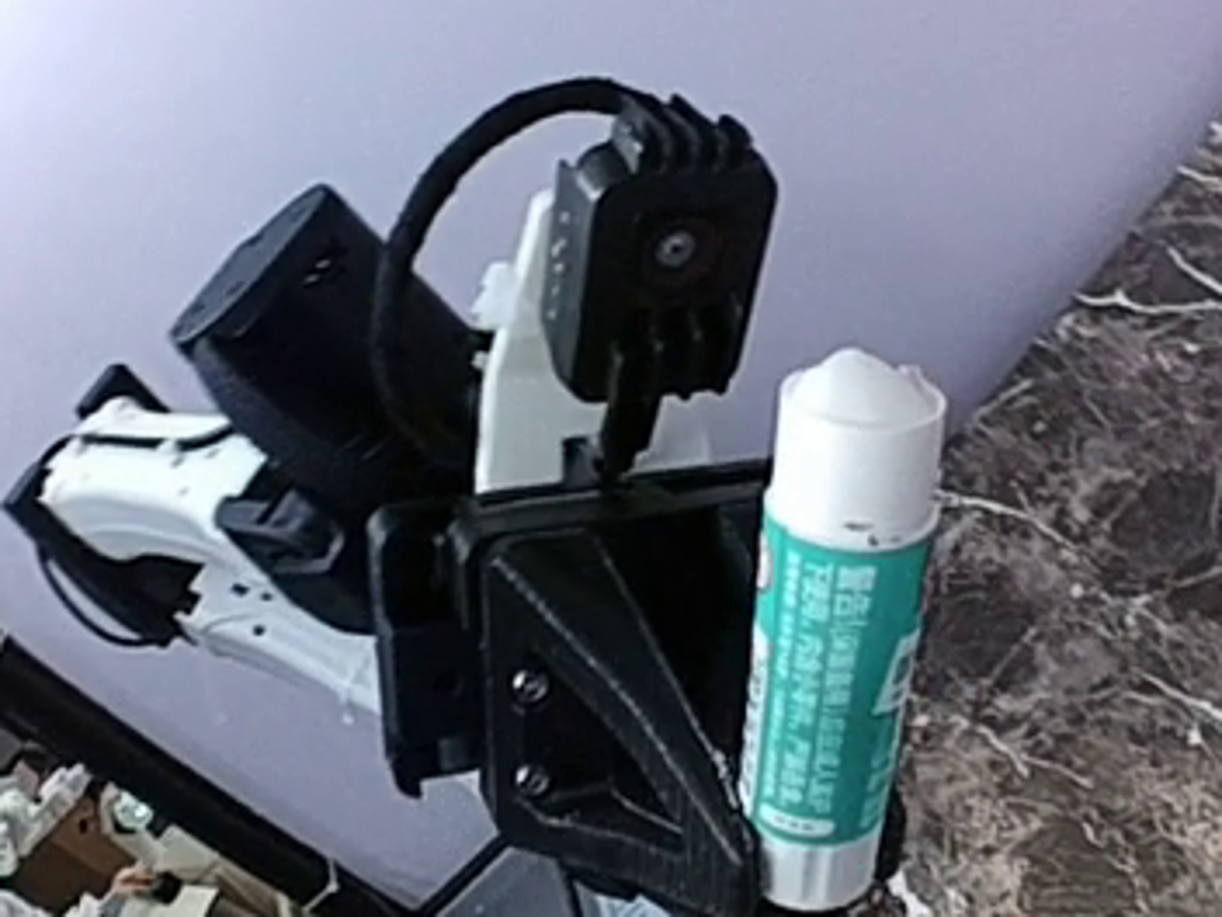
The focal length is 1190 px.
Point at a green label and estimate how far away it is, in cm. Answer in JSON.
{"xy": [834, 616], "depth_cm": 14.8}
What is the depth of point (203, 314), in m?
0.293
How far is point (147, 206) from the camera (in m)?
0.649
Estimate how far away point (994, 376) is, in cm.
78.0
